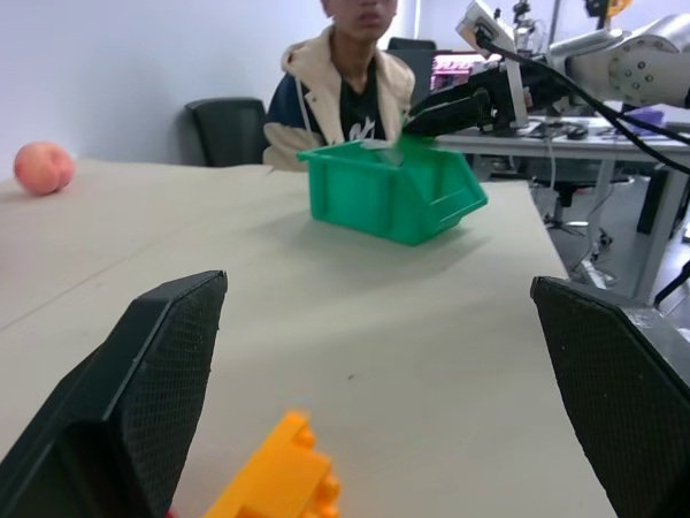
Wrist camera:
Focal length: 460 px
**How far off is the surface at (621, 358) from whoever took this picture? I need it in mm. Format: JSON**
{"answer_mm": 70}

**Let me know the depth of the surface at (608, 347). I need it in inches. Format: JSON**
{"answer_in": 2.9}

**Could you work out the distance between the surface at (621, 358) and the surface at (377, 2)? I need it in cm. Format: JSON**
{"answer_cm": 96.4}

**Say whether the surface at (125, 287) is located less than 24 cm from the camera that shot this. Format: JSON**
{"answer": false}

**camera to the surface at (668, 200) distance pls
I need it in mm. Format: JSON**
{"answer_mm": 1164}

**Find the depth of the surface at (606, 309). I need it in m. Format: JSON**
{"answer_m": 0.076}

